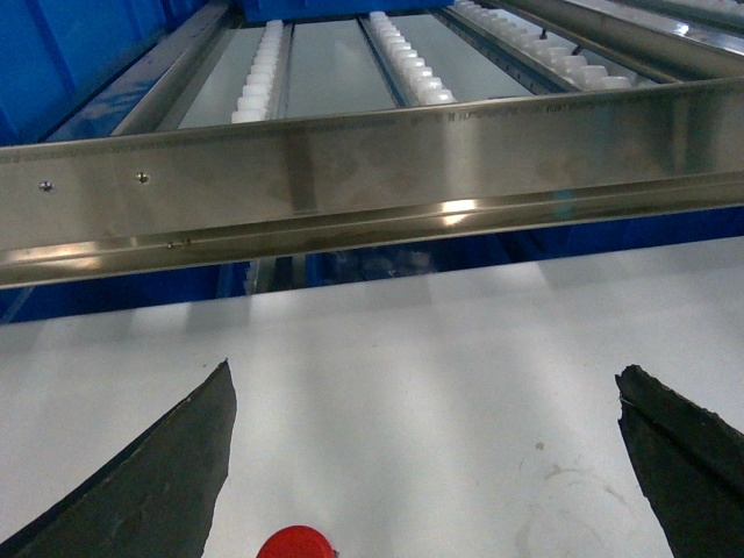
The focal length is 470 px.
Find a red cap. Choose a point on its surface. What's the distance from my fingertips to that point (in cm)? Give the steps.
Where the fingertips would meet: at (425, 398), depth ≈ 10.0 cm
Red cap: at (298, 541), depth ≈ 21.9 cm
Ahead = object depth - fingertip depth = 21.9 - 10.0 = 11.9 cm
Right of the fingertips ≈ -4.9 cm
Down from the fingertips ≈ 9.4 cm
Distance = sqrt(ahead^2 + right^2 + down^2) = sqrt(11.9^2 + (-4.9)^2 + 9.4^2) = 15.9 cm
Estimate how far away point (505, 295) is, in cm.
41.2
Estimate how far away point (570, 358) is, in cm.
36.9
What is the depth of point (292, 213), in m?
0.309
